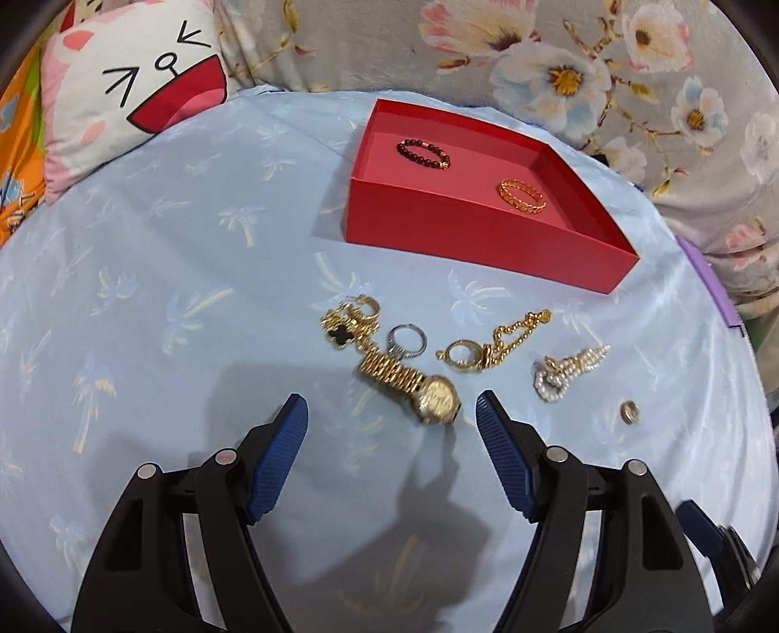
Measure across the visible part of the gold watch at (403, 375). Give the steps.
Real size ≈ 5.0 cm
Opposite edges: (372, 350), (455, 416)
Size in the image = √((455 − 372)² + (416 − 350)²) = 106 px
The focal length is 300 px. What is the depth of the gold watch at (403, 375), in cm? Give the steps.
Distance from the camera = focal length × real size ÷ size in the image = 300 × 5.0 ÷ 106 = 14.2 cm
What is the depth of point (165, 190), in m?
0.208
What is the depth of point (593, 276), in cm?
20.7
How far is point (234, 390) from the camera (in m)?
0.124
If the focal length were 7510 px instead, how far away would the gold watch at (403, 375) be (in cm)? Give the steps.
Distance from the camera = focal length × real size ÷ size in the image = 7510 × 5.0 ÷ 106 = 354.2 cm
